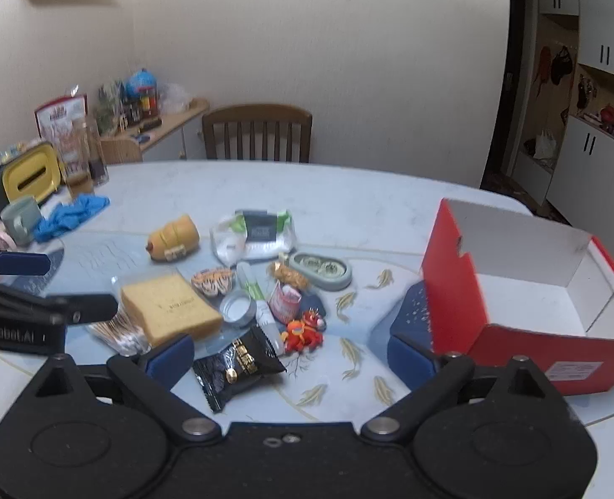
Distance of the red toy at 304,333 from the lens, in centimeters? about 30.4 cm
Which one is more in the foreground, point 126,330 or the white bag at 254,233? point 126,330
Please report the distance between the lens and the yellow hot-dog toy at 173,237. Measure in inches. about 15.3 in
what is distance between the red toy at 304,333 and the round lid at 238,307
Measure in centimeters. about 7.6 cm
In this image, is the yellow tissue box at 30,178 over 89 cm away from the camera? no
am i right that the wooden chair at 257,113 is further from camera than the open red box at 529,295 yes
